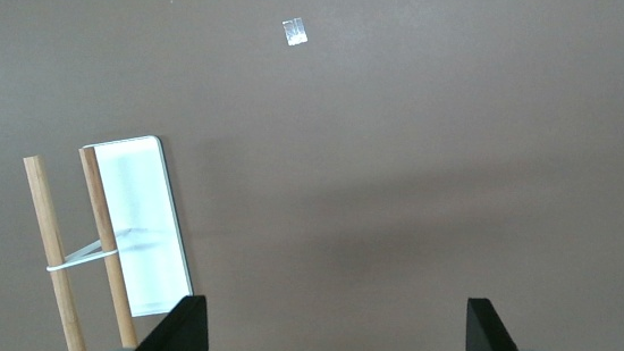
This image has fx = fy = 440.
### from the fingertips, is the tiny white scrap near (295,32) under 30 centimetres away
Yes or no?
no

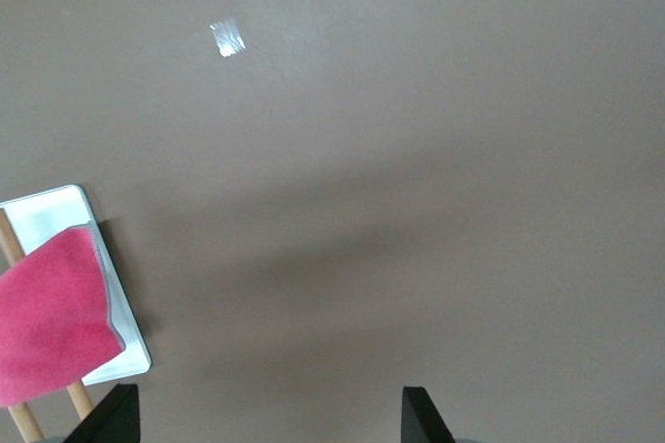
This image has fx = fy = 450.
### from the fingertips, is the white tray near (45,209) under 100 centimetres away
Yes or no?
yes

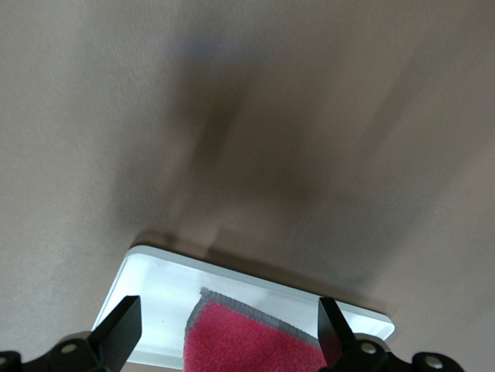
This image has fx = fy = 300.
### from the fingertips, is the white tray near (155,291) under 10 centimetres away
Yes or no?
yes

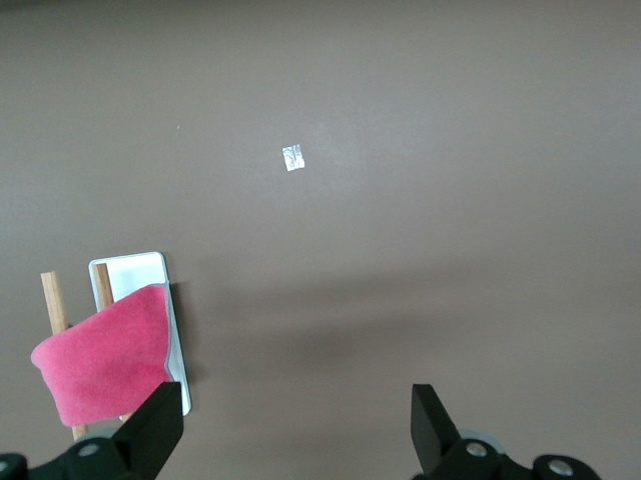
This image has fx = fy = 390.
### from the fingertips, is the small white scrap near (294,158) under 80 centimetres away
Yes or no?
yes

